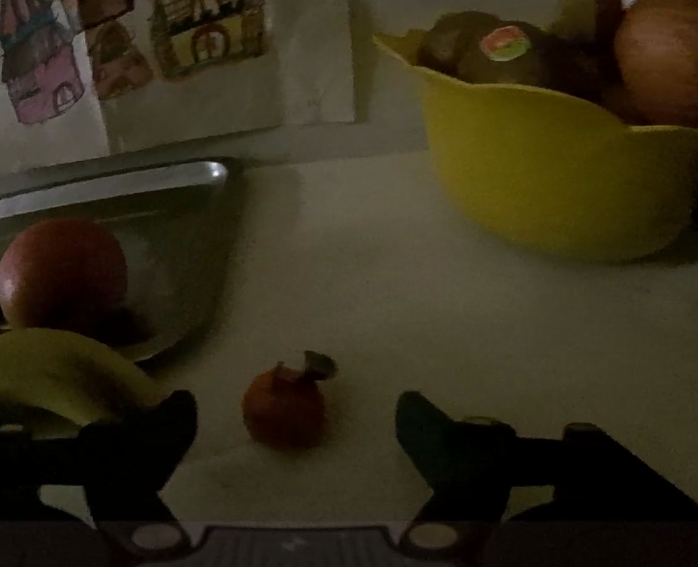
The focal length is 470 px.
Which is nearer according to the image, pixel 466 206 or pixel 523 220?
pixel 523 220

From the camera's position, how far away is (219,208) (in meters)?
0.29

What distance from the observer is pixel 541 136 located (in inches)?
6.59

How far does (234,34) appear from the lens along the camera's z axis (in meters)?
0.29

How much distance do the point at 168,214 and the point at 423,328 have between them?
201 mm

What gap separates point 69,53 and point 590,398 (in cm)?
38.9

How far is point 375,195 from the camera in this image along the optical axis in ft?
1.00

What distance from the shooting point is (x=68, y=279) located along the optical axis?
18.4 cm

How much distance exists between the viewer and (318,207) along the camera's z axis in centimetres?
30.1

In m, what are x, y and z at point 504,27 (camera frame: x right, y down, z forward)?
(0.071, -0.112, 0.178)

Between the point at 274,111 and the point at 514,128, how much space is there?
21.1 cm

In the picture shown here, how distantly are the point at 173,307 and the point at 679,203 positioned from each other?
25.7 cm

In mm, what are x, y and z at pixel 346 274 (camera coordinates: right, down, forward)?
(-1, -5, 246)

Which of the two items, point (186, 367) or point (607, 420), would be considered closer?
point (607, 420)

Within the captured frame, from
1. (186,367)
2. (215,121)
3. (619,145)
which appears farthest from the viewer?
(215,121)

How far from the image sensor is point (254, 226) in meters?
0.29

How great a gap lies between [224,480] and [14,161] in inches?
13.03

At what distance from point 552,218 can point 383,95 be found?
184 mm

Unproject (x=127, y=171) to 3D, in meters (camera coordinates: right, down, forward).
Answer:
(-0.175, -0.090, 0.340)

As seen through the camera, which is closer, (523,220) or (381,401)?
(381,401)

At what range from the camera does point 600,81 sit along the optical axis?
17.1cm

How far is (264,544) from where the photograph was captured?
0.05m

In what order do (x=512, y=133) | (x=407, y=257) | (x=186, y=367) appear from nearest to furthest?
1. (x=512, y=133)
2. (x=186, y=367)
3. (x=407, y=257)
